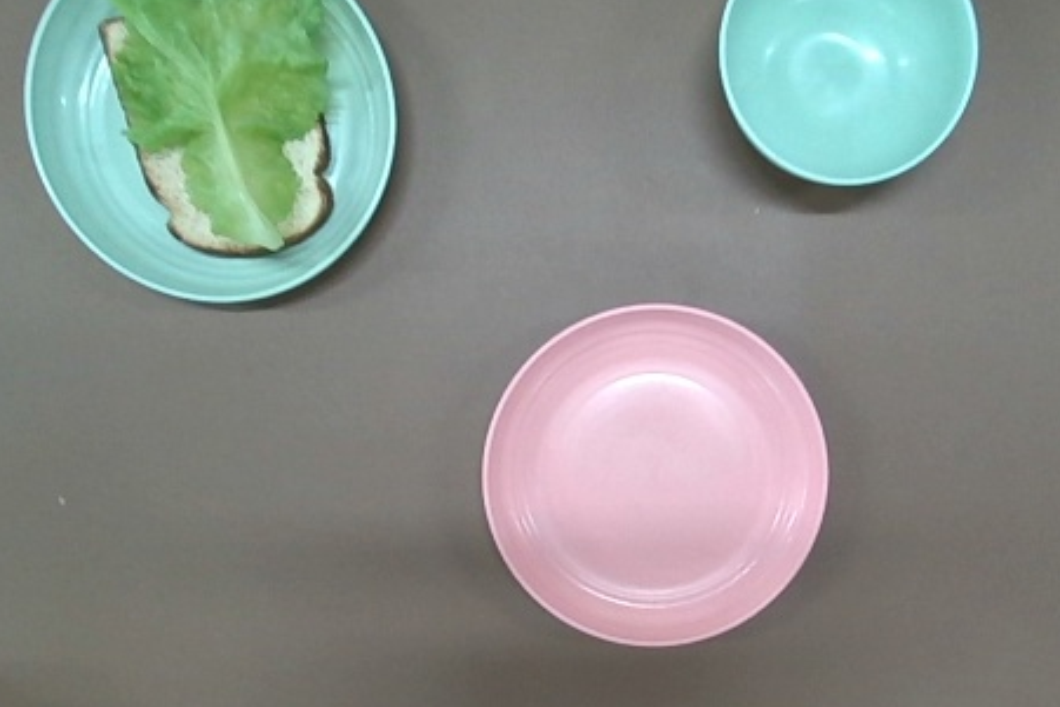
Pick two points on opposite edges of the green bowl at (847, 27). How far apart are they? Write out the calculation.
True size ≈ 13.4 cm
Edge pixels: (720, 49), (976, 49)
Apparent size = 976 − 720 = 256 px
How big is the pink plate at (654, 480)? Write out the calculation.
True size ≈ 19.8 cm
Edge pixels: (482, 475), (826, 475)
Apparent size = 826 − 482 = 344 px
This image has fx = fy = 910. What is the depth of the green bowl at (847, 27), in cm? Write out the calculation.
Depth = focal length × true size ÷ apparent size = 910 × 13.4 ÷ 256 = 47.6 cm
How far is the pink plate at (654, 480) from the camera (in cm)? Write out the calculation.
Depth = focal length × true size ÷ apparent size = 910 × 19.8 ÷ 344 = 52.4 cm
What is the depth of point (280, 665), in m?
0.556
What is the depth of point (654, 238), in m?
0.528
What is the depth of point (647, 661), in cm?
56.1
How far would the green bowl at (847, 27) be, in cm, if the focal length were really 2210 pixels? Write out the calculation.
Depth = focal length × true size ÷ apparent size = 2210 × 13.4 ÷ 256 = 115.7 cm
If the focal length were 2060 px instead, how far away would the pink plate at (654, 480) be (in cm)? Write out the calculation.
Depth = focal length × true size ÷ apparent size = 2060 × 19.8 ÷ 344 = 118.6 cm
